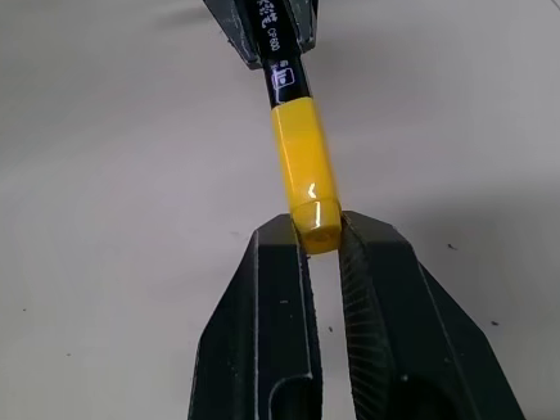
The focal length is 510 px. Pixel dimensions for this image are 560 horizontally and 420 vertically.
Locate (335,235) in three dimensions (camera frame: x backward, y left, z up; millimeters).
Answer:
(-96, -10, -5)

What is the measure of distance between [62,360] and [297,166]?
0.114 m

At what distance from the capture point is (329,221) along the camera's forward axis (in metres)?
0.095

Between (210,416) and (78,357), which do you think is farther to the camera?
(78,357)

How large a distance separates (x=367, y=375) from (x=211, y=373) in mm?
23

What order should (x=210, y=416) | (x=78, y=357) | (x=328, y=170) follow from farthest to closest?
(x=78, y=357) → (x=328, y=170) → (x=210, y=416)

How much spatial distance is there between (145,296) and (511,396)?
0.446 feet

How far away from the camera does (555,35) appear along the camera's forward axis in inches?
10.47

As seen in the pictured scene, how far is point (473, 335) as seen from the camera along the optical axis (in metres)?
0.068

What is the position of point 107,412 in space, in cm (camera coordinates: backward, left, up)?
(-15.6, 5.4, -6.4)

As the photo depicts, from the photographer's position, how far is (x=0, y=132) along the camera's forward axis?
0.688 feet

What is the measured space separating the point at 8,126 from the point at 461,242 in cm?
19.4

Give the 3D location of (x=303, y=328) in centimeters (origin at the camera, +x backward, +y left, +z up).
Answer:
(-6.6, -0.3, -1.5)

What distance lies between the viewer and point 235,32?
0.391ft

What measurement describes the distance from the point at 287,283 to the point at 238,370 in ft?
0.051

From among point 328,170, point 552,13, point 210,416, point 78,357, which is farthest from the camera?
point 552,13

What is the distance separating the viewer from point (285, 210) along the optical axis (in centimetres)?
19.5

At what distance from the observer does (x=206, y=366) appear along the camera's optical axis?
0.064m

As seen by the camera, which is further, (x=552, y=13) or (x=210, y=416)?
(x=552, y=13)

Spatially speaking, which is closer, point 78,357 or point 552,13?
point 78,357

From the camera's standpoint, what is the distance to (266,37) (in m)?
0.118

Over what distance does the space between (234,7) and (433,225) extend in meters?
0.118

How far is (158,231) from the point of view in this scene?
0.621 feet
